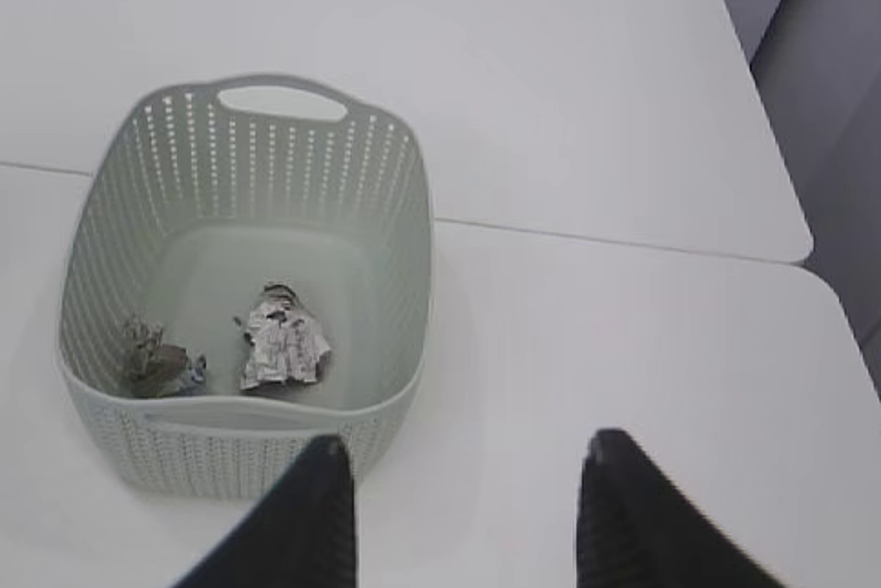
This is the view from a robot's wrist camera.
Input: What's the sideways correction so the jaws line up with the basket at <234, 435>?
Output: left 89 millimeters
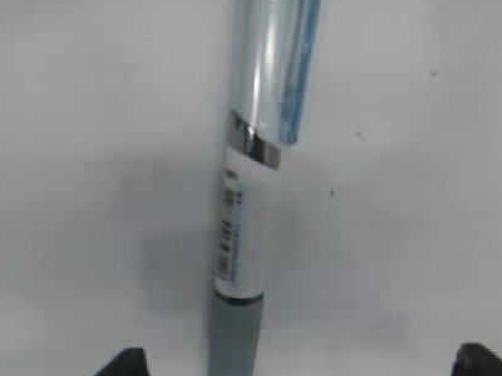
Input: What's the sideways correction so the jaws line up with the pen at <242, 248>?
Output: left 12 millimeters
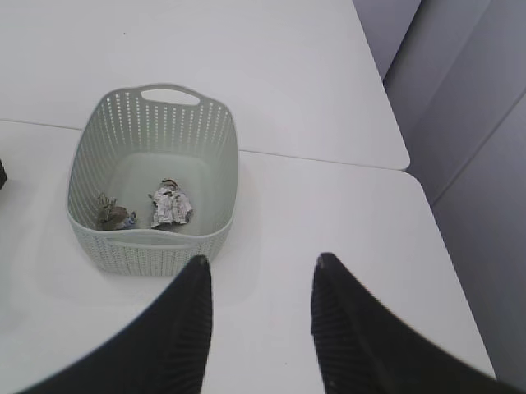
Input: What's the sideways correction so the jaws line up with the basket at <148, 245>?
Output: left 96 millimeters
